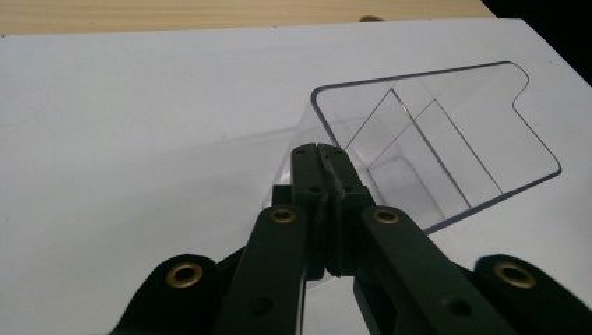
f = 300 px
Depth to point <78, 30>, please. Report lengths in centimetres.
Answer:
24.5cm.
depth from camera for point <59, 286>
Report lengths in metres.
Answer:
Maybe 0.145m.
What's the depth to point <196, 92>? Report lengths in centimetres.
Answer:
The depth is 22.1cm.
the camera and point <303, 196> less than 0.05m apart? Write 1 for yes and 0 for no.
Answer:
0
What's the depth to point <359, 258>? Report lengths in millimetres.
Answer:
Approximately 80mm.
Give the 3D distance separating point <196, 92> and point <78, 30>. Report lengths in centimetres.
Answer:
I'd say 12.2cm.
